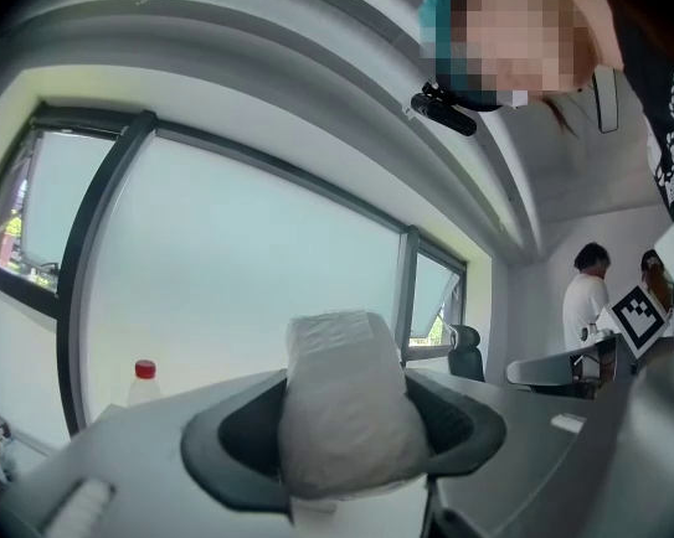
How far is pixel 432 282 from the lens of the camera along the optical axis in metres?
1.609

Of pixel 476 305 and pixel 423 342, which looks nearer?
pixel 476 305

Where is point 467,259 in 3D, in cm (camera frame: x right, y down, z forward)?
(128.2, -10.8, 160.7)

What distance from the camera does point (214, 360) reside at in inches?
25.84

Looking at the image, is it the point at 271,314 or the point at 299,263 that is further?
the point at 299,263

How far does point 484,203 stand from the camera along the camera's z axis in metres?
1.115

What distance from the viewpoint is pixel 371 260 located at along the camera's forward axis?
1.168 metres

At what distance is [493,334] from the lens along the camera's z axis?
1394 millimetres

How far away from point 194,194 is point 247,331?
648mm

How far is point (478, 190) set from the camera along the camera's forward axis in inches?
40.10

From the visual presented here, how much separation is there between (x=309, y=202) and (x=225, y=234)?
46.0 centimetres

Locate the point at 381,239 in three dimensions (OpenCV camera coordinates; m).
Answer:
(0.300, -0.200, 1.237)

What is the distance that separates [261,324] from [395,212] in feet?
3.295

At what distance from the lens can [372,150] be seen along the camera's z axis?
2.524ft

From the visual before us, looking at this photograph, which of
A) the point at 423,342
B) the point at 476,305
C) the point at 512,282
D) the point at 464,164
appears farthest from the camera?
the point at 512,282

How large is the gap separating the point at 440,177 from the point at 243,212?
1144mm

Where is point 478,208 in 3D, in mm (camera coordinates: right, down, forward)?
(1076, -481, 1191)

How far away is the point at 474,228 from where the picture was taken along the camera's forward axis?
1308 mm

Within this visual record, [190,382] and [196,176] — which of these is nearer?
[190,382]

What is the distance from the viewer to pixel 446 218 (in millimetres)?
1064

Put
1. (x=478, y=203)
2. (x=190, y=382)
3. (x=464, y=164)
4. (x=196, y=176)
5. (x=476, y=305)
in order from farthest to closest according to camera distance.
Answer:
(x=476, y=305)
(x=478, y=203)
(x=464, y=164)
(x=196, y=176)
(x=190, y=382)

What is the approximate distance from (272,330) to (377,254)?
784 mm

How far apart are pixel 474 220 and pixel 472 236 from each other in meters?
0.191
